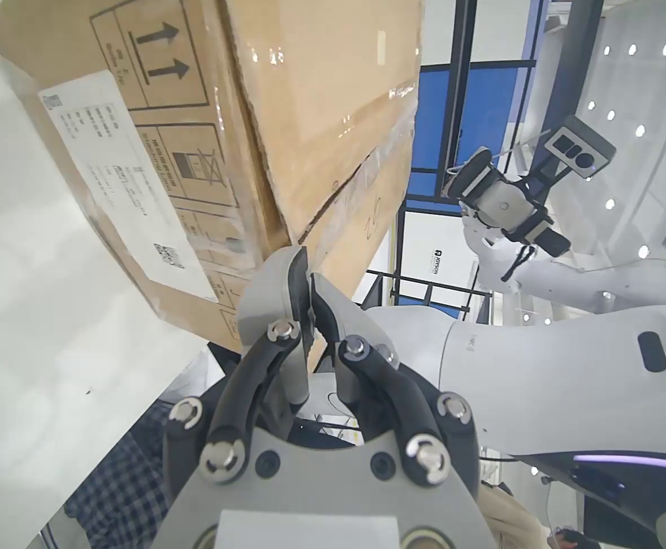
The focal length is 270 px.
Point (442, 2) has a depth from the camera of 2135 millimeters.
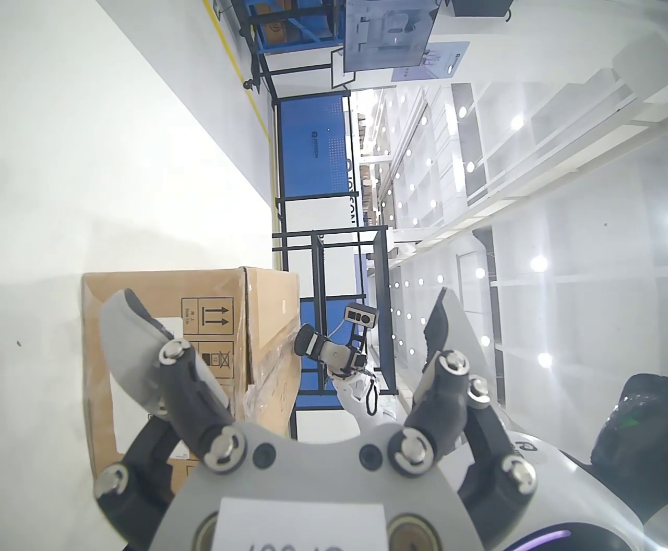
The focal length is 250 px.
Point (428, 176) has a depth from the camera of 5557 millimeters.
